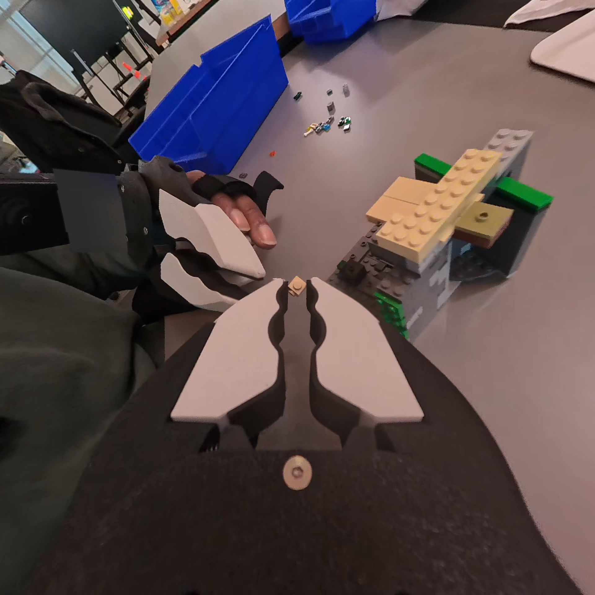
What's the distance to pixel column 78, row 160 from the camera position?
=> 38.6 inches
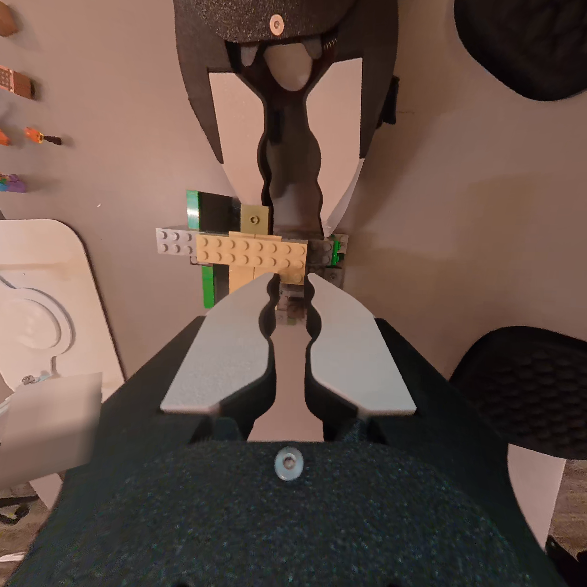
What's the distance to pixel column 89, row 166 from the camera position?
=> 8.9 inches
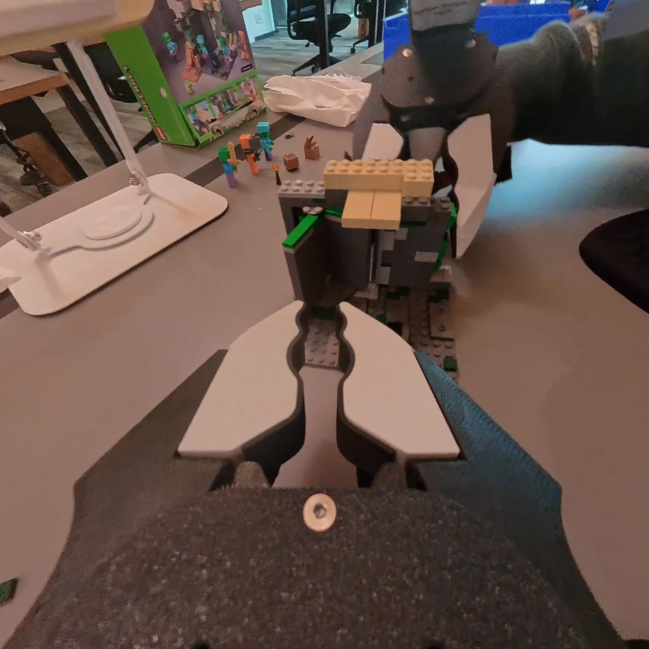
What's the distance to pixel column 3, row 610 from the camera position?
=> 5.2 inches
